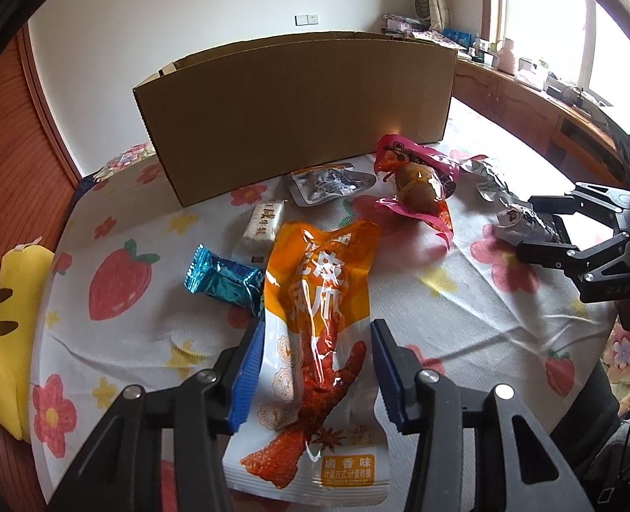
Depth-wise, of point column 340, row 436 and point column 266, row 290, the nearer is point column 340, row 436.
Point column 257, row 179 lies at roughly 22.9 centimeters from the camera.
As the crow flies, point column 404, row 129 to point column 340, row 436 is 27.2 centimeters.
The camera sees point column 133, row 377 at a depth of 12.1 centimeters.
Measured from the camera, point column 277, row 307 is 12.8 centimeters away.
A string stretched from point column 266, row 290 to point column 257, row 179 would measure 13.3 centimeters.
